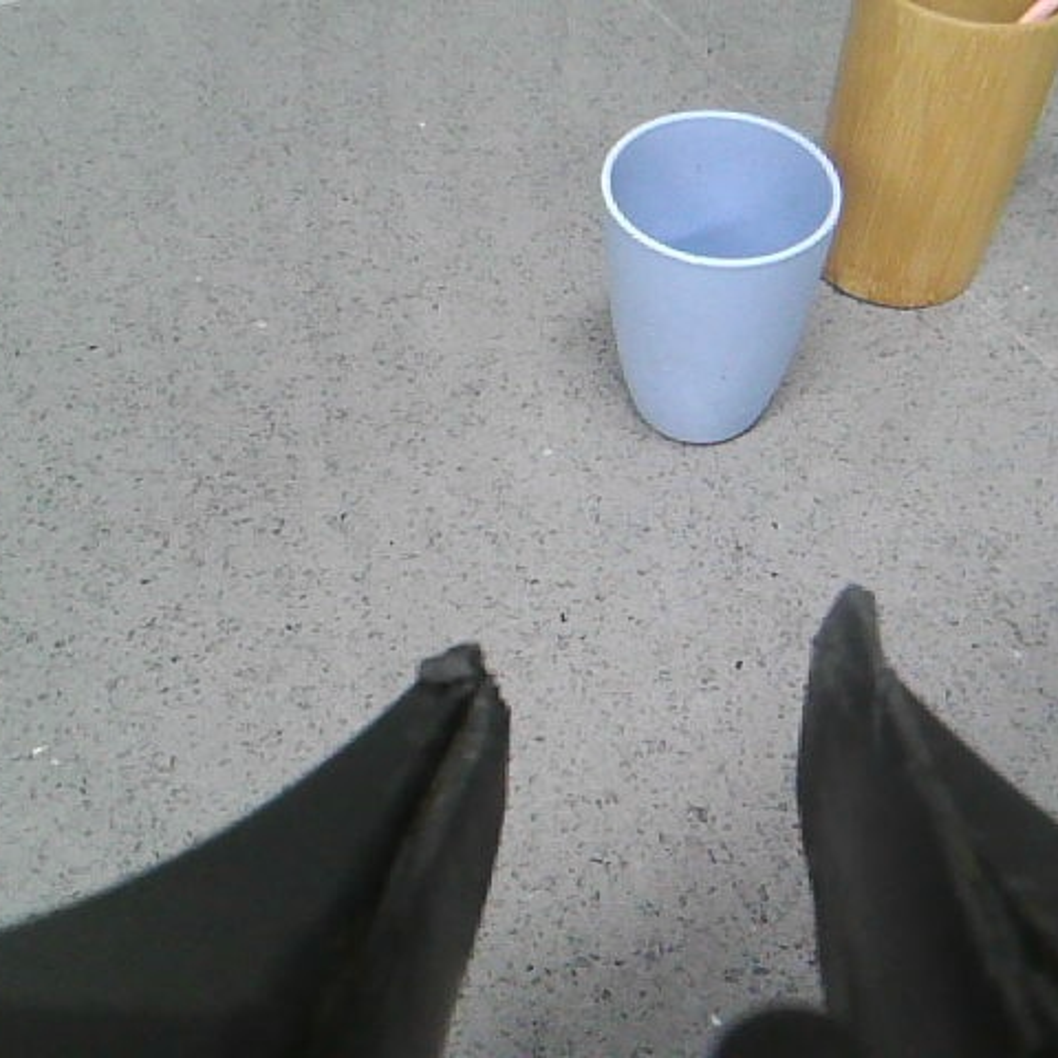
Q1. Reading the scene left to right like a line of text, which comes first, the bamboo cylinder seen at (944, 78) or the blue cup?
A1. The blue cup.

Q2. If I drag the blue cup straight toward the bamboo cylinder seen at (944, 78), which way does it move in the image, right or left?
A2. Right.

